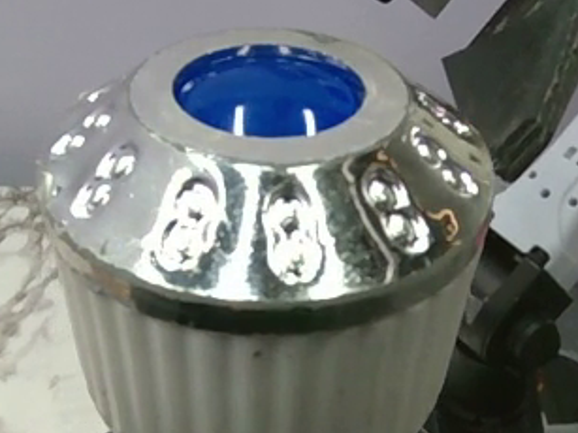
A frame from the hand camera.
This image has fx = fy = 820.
Tell me how far into the scene point (238, 4) sits, measured from the camera. A rough figure will do. Spell it out.
Answer: seventy-five centimetres
For this image, determine the depth of point (529, 4). A rough figure will do. Spell it out.
Answer: twenty centimetres
What depth would a depth sensor at the camera report for point (219, 132)? A rough figure will do. Spell it out.
Answer: six centimetres
What's the camera depth reading for point (552, 390)? A rough figure will do. Spell it out.
Answer: sixty centimetres
Give me the range from the camera to point (42, 264). A rough figure will do. Spell it out.
Answer: seventy-one centimetres
Which has the lower depth value, point (467, 364) or point (240, 400)?
Answer: point (240, 400)
Find the real distance, not the image one, between point (240, 400) and point (552, 390). A rough figure will do. Spell it out.
Answer: fifty-nine centimetres
Find the distance between point (529, 4) and point (219, 132). A rough figure will do. Spell it out.
Answer: fifteen centimetres
